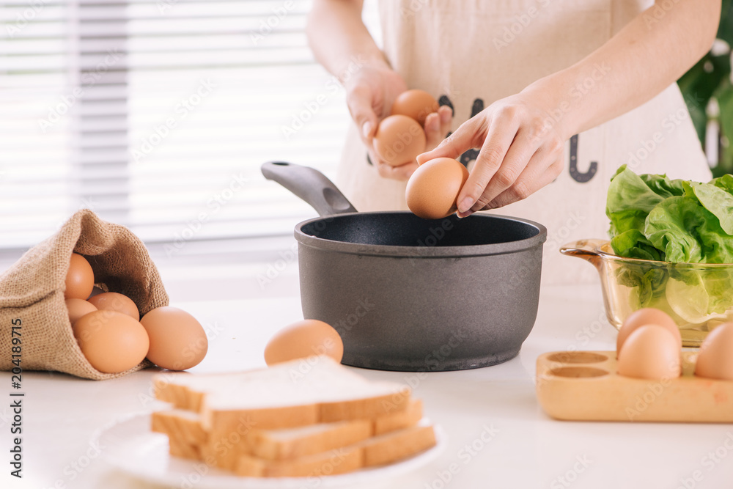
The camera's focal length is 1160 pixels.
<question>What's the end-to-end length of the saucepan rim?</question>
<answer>0.19 meters.</answer>
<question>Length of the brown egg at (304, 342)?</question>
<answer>0.06 meters.</answer>
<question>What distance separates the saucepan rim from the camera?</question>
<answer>0.89 meters.</answer>
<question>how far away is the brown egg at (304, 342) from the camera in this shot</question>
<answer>0.88 meters.</answer>
